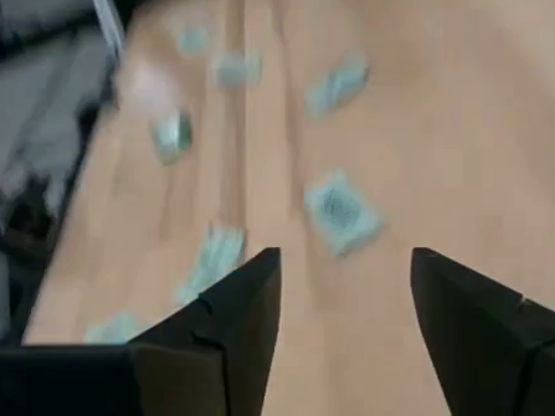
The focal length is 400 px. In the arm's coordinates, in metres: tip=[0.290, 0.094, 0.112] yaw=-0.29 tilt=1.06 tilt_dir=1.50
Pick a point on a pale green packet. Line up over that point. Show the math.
Pale green packet: pixel (344, 216)
Going straight down, the gripper lands at: (413, 371)
Error right in the image ~ -0.031 m
Error up in the image ~ 0.099 m
Image right, in the arm's axes = (cos(yaw), sin(yaw)) = (cos(-0.29), sin(-0.29)) = (0.958, -0.286)
Image up, in the arm's axes = (-sin(yaw), cos(yaw)) = (0.286, 0.958)
Move = error right * image right + error up * image up = -0.031 * (0.958, -0.286) + 0.099 * (0.286, 0.958) = (-0.001, 0.104) m
Goal = tip + move = (0.290, 0.094) + (-0.001, 0.104) = (0.289, 0.198) m
Length of the move = sqrt((-0.001)**2 + 0.104**2) = 0.104 m
Lined up before the move (within 0.02 m)? 0.104 >= 0.02, so no
